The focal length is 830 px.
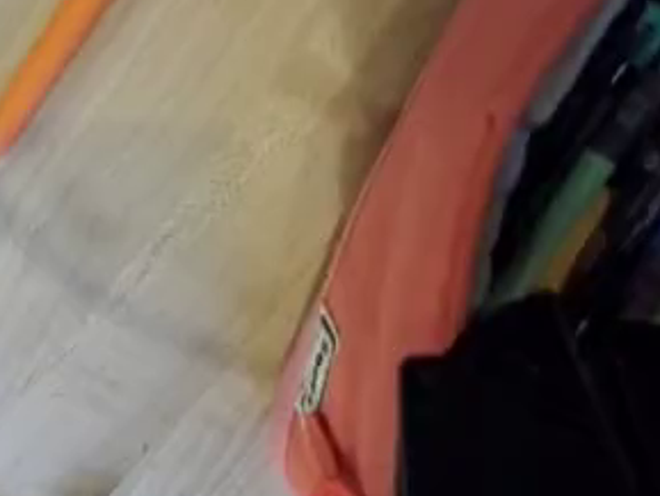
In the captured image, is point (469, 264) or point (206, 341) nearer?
point (469, 264)

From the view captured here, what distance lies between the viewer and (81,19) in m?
0.248

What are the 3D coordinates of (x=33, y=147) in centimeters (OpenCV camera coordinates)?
(-9.2, -3.1, 26.7)

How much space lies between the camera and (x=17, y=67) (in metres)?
0.258

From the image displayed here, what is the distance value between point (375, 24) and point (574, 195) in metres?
0.080

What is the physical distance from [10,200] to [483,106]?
16.2 centimetres

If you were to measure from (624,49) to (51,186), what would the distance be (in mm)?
177

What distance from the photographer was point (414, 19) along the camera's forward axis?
9.97 inches

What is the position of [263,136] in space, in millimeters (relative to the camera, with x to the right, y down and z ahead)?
(-20, -35, 265)

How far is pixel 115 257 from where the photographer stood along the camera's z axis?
0.278 metres

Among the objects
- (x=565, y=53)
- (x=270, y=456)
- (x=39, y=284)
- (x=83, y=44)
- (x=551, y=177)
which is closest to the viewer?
(x=565, y=53)

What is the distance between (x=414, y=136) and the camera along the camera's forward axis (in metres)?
0.202

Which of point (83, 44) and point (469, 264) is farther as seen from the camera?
point (83, 44)

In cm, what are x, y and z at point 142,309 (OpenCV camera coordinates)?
(-6.2, 2.1, 28.4)

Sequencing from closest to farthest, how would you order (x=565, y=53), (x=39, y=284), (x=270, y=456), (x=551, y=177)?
(x=565, y=53) < (x=551, y=177) < (x=39, y=284) < (x=270, y=456)

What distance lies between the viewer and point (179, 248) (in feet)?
0.909

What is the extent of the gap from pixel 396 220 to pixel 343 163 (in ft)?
0.223

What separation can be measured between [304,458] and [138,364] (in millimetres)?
86

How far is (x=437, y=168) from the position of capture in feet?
0.633

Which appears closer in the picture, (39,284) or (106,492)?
(39,284)

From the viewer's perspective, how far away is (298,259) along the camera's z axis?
0.278m

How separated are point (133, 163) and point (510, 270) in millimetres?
123

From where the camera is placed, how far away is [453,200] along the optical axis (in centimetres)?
18.8
